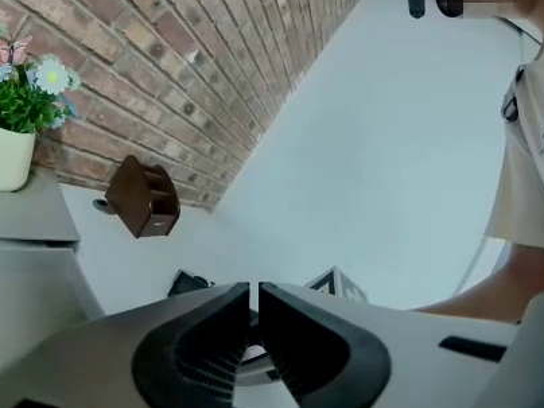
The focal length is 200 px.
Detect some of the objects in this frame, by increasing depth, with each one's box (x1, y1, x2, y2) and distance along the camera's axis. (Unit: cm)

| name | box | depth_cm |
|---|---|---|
| small black object | [168, 269, 214, 298] | 31.4 |
| brown wooden box | [105, 155, 180, 238] | 38.0 |

